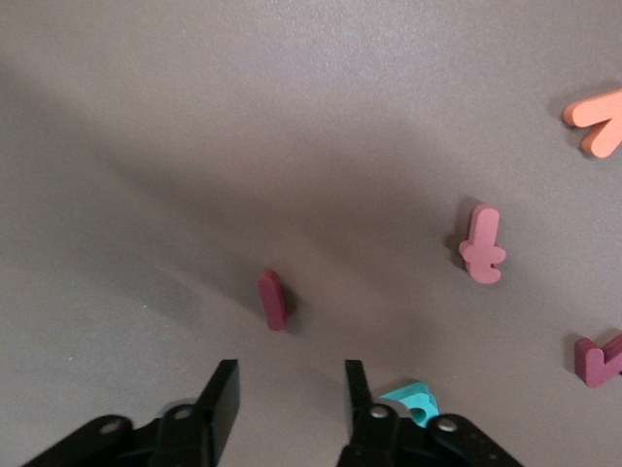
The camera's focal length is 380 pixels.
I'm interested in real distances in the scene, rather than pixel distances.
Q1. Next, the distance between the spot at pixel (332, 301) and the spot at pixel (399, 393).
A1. 6.1 centimeters

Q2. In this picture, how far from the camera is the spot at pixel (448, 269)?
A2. 16.6 centimeters

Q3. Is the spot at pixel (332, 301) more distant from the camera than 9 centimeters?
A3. yes

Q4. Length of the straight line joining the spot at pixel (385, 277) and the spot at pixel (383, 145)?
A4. 5.9 centimeters

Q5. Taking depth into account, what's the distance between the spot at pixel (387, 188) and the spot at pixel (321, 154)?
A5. 3.1 centimeters

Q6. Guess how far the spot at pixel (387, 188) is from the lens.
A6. 15.6 centimeters

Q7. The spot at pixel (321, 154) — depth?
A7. 15.3 centimeters

